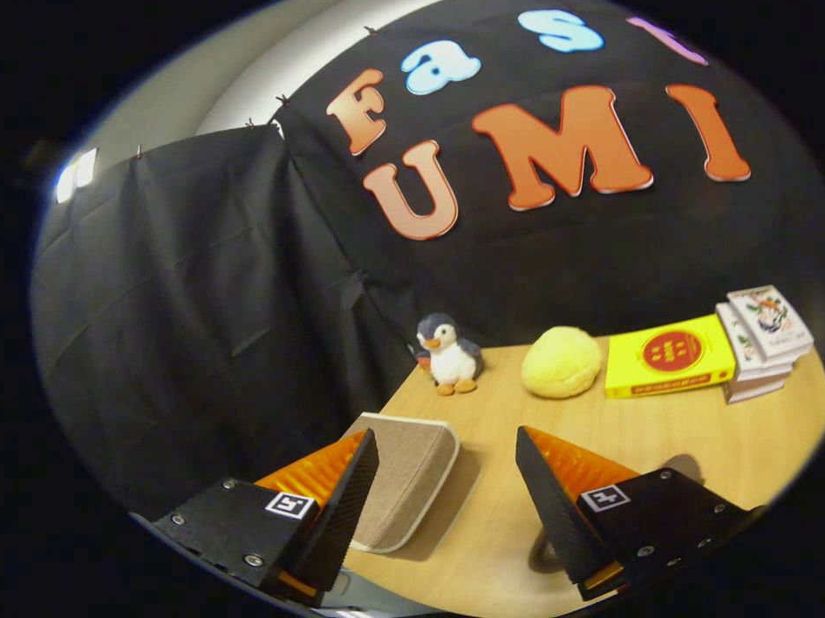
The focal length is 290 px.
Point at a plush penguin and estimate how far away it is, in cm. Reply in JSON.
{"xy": [448, 352], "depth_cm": 70.4}
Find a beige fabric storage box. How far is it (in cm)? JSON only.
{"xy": [407, 474], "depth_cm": 32.0}
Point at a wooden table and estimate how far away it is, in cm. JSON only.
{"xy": [664, 434], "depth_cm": 35.1}
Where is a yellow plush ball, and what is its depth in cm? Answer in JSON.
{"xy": [562, 362], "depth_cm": 53.4}
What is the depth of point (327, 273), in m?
1.043
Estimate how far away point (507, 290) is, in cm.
84.3
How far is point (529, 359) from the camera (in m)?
0.594
